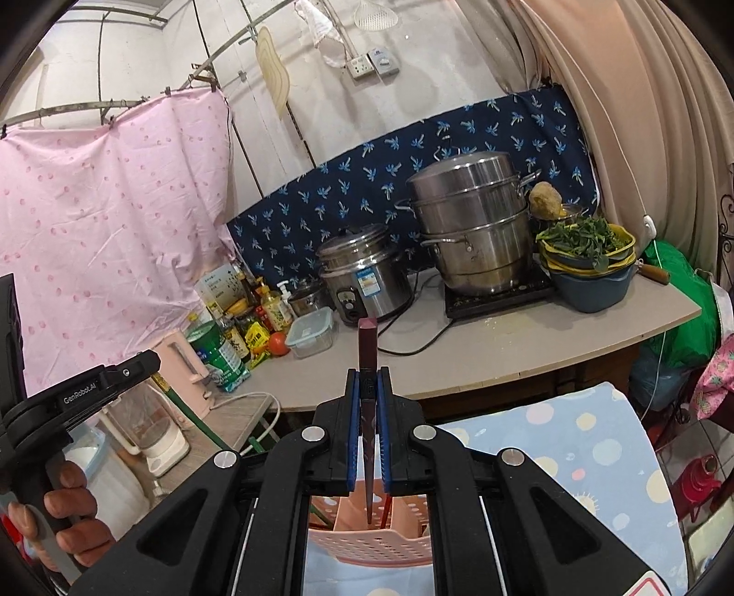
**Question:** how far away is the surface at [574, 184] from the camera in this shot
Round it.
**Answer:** Roughly 65 cm from the viewpoint.

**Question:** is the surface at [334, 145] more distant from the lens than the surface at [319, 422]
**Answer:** Yes

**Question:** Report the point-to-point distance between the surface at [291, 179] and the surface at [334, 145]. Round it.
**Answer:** About 23 cm.

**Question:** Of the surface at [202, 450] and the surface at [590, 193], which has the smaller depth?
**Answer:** Pretty sure it's the surface at [202, 450].

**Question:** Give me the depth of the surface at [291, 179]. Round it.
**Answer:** 107 cm, roughly.

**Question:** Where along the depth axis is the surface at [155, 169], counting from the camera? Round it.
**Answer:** Looks like 75 cm.

